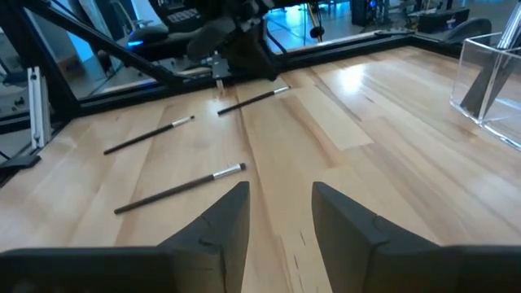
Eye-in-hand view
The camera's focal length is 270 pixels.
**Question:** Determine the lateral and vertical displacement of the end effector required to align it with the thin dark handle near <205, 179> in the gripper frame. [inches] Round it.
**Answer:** 3 inches left; 3 inches down

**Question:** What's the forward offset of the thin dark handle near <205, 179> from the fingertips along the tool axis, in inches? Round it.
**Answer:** 6 inches

